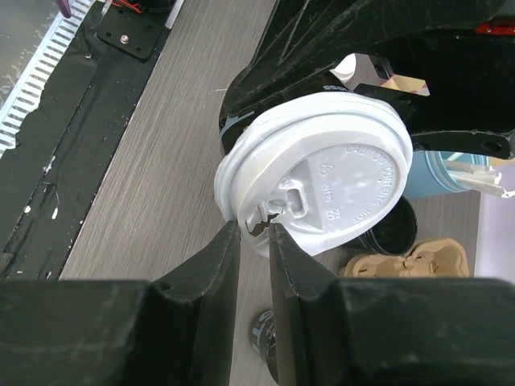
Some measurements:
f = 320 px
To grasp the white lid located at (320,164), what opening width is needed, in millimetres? 88 mm
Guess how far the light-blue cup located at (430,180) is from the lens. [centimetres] 44.4 cm
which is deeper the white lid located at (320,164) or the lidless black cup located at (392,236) the lidless black cup
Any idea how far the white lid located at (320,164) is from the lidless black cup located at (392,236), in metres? 0.396 m
